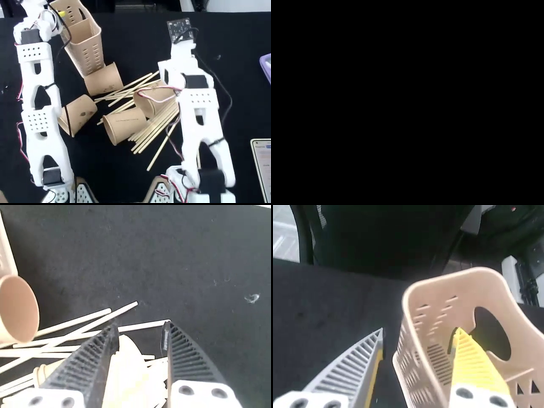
Prompt: What is the distance between the camera and the spot at (150, 351)?
Response: 26.3 cm

Prompt: Estimate how far the spot at (67, 290) lies from the spot at (52, 300) in the physical scene.
Response: 2.5 cm

Prompt: Report the depth value at the spot at (175, 257).
Response: 30.0 cm

Prompt: Given 20 cm, is the spot at (251, 287) nearer the camera than that?
Response: no

Prompt: What distance separates the spot at (53, 387) from the camera?
Response: 8.4 cm

Prompt: Which one is more in the foreground, the spot at (67, 290) or the spot at (211, 383)?
Response: the spot at (211, 383)

Prompt: is the camera less than 10 cm away from the spot at (52, 300)
Response: no

